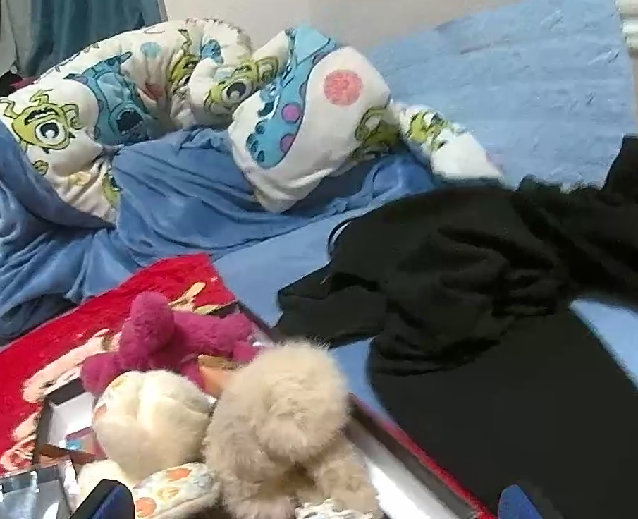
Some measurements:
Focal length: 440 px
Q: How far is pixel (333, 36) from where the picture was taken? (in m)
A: Roughly 1.286 m
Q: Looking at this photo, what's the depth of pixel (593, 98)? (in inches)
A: Roughly 23.0 in
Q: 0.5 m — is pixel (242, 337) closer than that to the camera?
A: Yes
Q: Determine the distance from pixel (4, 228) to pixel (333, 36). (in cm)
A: Roughly 108.9 cm
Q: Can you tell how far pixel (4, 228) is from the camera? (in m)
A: Roughly 0.753 m
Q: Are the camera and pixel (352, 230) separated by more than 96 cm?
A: No
